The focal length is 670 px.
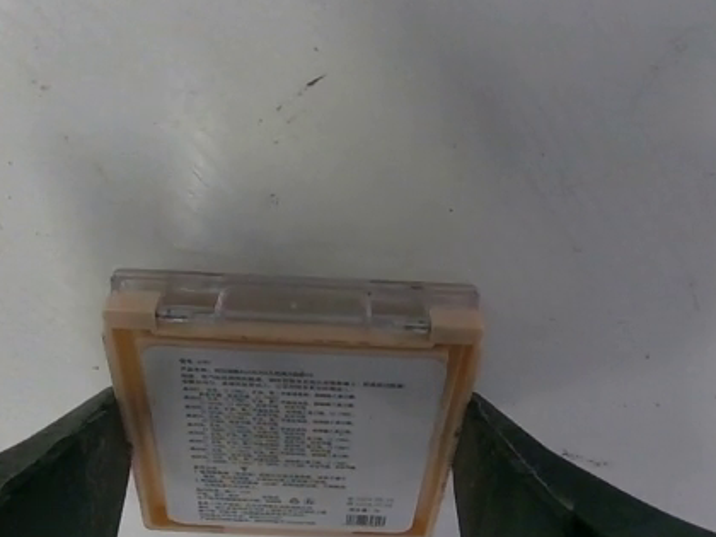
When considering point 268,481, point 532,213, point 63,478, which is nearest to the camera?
point 63,478

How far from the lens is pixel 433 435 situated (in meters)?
0.132

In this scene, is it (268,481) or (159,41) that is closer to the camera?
(159,41)

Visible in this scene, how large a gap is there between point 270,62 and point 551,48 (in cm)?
4.2

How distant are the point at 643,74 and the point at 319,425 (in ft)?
0.270

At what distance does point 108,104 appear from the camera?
105 mm

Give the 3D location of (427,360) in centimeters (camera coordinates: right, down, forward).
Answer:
(1.2, 1.7, 12.1)

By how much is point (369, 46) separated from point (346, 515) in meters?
0.101

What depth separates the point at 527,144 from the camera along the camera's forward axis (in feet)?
0.367

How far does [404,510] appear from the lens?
0.147 m

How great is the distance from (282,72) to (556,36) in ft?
0.134

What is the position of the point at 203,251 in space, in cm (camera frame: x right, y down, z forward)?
(-2.8, -0.3, 12.2)

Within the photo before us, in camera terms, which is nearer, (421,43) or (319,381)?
(421,43)

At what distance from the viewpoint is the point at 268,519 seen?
14.8cm

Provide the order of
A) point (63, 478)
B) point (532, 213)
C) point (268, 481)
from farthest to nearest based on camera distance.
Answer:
point (268, 481) > point (532, 213) > point (63, 478)

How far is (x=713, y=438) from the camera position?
157 mm

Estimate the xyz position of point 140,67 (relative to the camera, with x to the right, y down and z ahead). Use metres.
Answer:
(-0.033, -0.031, 0.102)

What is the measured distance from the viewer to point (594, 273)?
128 mm

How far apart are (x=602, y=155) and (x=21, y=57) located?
9.3cm

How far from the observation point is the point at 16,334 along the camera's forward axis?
0.132 meters

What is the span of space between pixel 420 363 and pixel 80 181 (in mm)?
67

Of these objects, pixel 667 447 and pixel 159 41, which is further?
pixel 667 447

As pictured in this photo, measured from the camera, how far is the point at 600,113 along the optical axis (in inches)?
4.30
